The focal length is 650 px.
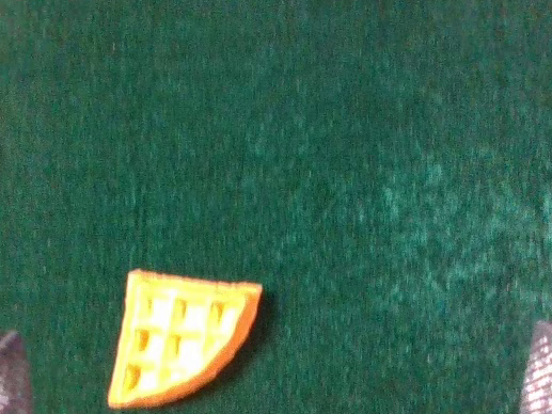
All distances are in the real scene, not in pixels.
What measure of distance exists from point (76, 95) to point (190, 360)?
20.3cm

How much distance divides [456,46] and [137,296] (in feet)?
0.937

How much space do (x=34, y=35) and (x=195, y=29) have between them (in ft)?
0.377

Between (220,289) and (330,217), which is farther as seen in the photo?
(330,217)

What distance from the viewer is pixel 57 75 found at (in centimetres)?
46.0

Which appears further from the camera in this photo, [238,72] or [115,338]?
[238,72]

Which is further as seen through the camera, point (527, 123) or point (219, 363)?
point (527, 123)

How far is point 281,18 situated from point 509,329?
0.879 ft

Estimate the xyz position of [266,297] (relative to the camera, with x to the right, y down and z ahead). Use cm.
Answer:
(-0.7, 6.1, 43.9)

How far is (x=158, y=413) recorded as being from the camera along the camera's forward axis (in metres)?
0.424

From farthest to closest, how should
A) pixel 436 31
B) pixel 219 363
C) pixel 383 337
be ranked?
pixel 436 31 > pixel 383 337 > pixel 219 363

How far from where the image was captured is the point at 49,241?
44.0cm

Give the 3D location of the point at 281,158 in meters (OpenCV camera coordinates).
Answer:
(0.004, -0.034, 0.456)

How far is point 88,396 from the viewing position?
42.4 centimetres

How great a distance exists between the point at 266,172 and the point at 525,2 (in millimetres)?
228

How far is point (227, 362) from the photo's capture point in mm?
430

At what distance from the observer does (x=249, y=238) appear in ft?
1.461

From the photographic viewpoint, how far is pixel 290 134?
46.0cm

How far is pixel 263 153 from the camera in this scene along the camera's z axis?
456 millimetres

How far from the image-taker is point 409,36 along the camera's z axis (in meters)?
0.476

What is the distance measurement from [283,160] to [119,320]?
15.6 cm

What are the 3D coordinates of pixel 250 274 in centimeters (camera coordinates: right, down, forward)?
(-1.7, 4.6, 44.1)

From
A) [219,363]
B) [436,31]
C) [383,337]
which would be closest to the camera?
[219,363]
